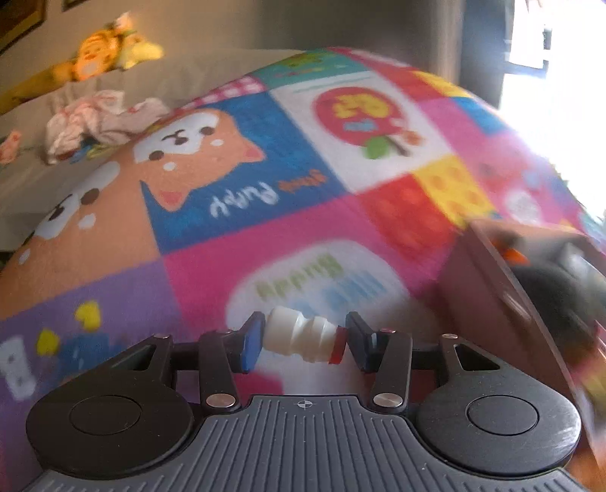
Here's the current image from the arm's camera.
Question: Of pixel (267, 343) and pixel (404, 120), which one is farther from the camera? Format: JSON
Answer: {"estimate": "pixel (404, 120)"}

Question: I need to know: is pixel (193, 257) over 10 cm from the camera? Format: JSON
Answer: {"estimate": true}

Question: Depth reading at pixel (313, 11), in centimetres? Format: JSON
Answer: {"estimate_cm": 88.5}

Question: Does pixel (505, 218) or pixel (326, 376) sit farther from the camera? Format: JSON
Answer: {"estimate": "pixel (505, 218)"}

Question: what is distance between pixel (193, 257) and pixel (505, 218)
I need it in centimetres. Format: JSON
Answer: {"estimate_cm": 38.8}

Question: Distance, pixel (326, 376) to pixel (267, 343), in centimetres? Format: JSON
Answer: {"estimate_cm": 5.9}

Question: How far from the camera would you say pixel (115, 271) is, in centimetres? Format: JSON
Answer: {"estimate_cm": 18.3}

